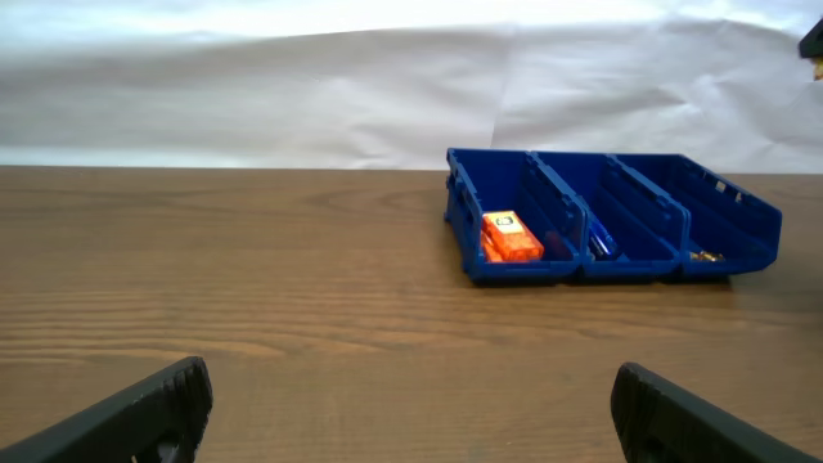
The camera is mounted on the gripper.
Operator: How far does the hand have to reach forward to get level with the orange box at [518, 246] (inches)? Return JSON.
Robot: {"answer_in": 10.8}
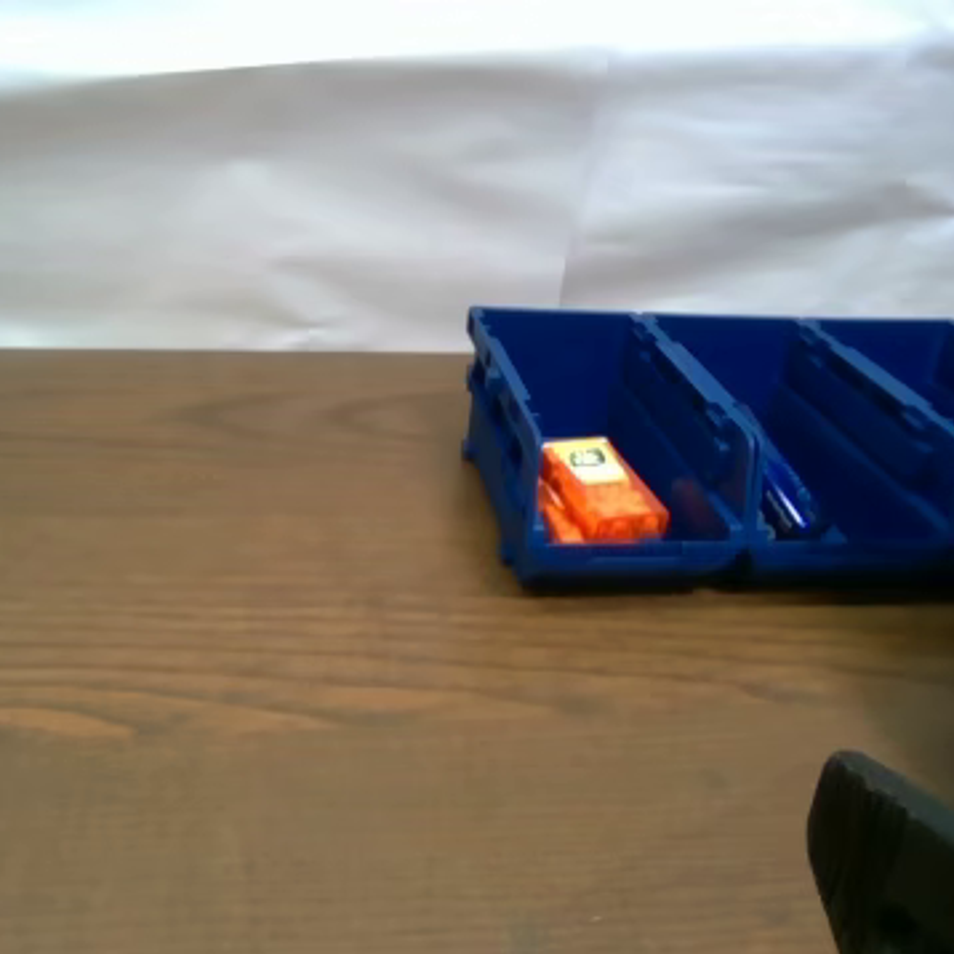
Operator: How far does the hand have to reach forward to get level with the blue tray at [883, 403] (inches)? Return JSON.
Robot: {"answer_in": 13.4}
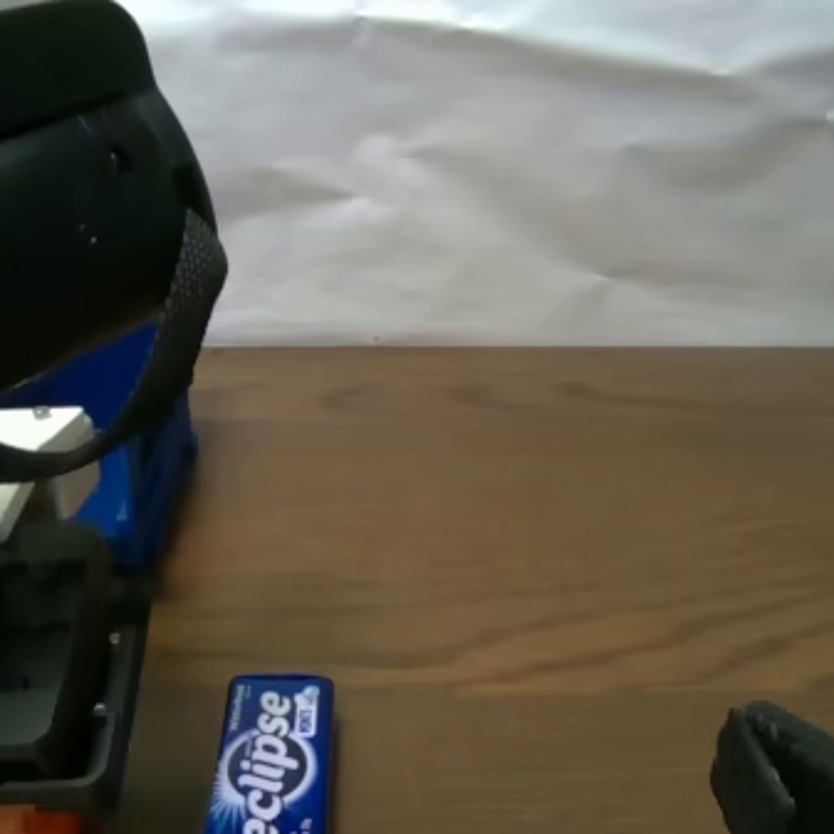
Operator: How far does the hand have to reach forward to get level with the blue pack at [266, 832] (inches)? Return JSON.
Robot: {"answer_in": 3.4}
